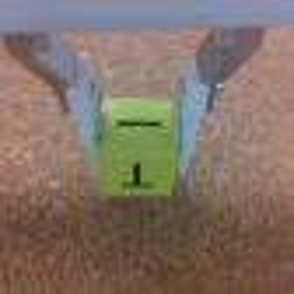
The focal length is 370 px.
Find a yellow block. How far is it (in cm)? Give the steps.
Location: (138, 152)
Opposite edges: (99, 147), (176, 147)
Size in the image = 176 - 99 = 77 px
Actual size ~ 3.6 cm
Depth = focal length * actual size / size in the image = 370 * 3.6 / 77 = 17.3 cm
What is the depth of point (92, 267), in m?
0.182
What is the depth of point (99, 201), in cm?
20.3
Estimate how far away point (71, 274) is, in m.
0.179
